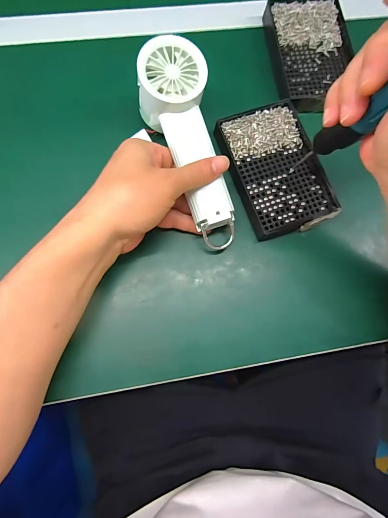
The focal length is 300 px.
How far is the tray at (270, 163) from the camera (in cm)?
32.0
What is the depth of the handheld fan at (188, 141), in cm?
29.3
